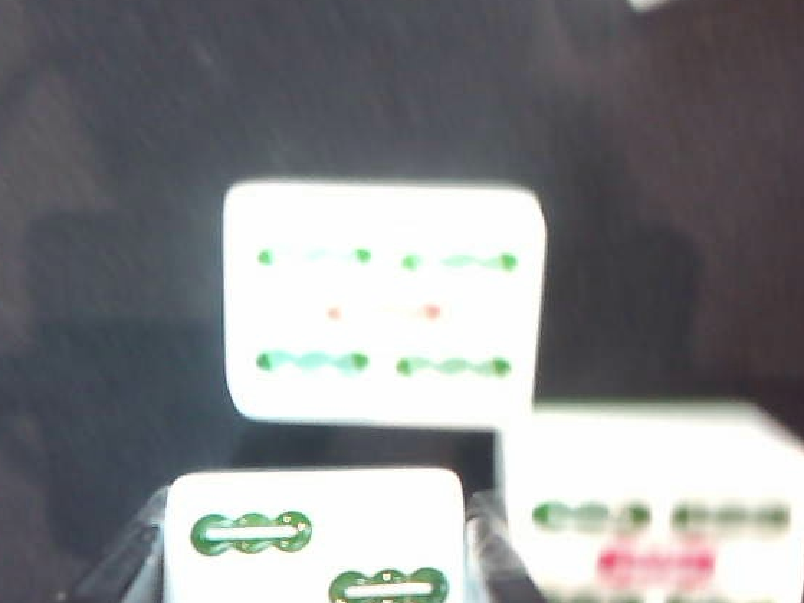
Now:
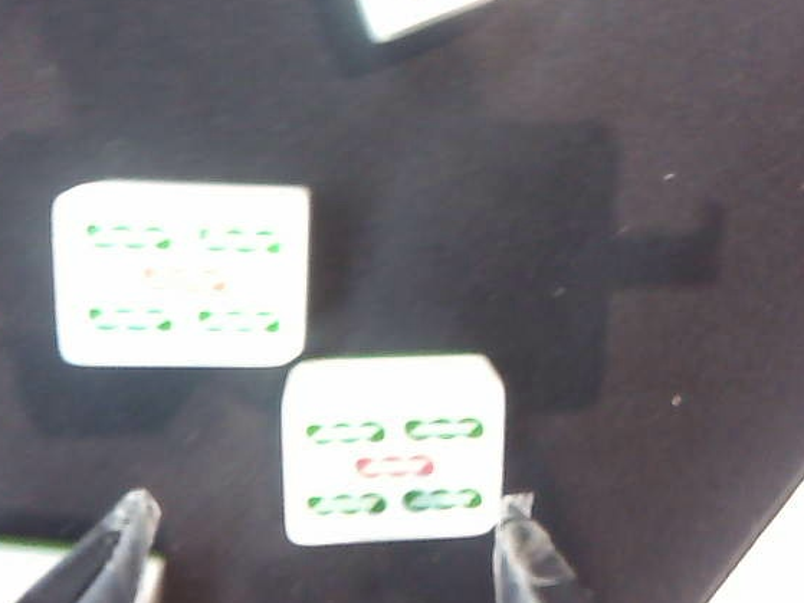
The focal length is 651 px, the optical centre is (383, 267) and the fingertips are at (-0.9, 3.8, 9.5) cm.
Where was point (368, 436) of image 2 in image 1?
[621, 521]
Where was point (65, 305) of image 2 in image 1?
[234, 340]
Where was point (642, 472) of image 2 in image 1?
out of view
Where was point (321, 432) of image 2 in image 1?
[557, 513]
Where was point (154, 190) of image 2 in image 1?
[349, 189]
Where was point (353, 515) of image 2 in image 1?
out of view
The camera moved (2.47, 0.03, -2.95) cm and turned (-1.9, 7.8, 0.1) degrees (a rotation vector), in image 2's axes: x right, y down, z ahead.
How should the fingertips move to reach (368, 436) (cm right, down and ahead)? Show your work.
Same point in image 1: (621, 521)
Lens distortion: small
Without the rotation = (621, 521) rotated by (1.9, -7.8, -0.1) degrees = (523, 487)
Disparity in x = 523 - 368 = 155 px
Pixels from centre = 523 - 383 = 140 px
Depth = (focal length * move right - pixels from centre * move ahead) / disparity = (651 * 2.47 - 140 * (-2.95)) / 155 = (1607.97 - (-413)) / 155 = 2020.97 / 155 = 13.0 cm
Right of the camera = (x - centre x) * depth / focal length = (368 - 383) * 13.0 / 651 = -0.3 cm
Down from the camera = (y - centre y) * depth / focal length = (436 - 267) * 13.0 / 651 = 3.4 cm
From the fingertips = (right, down, depth) - fingertips = (-0.3, 3.4, 13.0) - (-0.9, 3.8, 9.5) = (0.6, -0.4, 3.5) cm
Between the fingers? no
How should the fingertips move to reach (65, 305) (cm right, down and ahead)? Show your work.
Same point in image 1: (234, 340)
Lens distortion: small
Without the rotation = (234, 340) rotated by (1.9, -7.8, -0.1) degrees = (138, 321)
Disparity in x = 138 - 65 = 73 px
Pixels from centre = 138 - 383 = -245 px
Depth = (focal length * move right - pixels from centre * move ahead) / disparity = (651 * 2.47 - (-245) * (-2.95)) / 73 = (1607.97 - 722.75) / 73 = 885.22 / 73 = 12.1 cm
Right of the camera = (x - centre x) * depth / focal length = (65 - 383) * 12.1 / 651 = -5.9 cm
Down from the camera = (y - centre y) * depth / focal length = (305 - 267) * 12.1 / 651 = 0.7 cm
From the fingertips = (right, down, depth) - fingertips = (-5.9, 0.7, 12.1) - (-0.9, 3.8, 9.5) = (-5.0, -3.1, 2.6) cm
Between the fingers? no
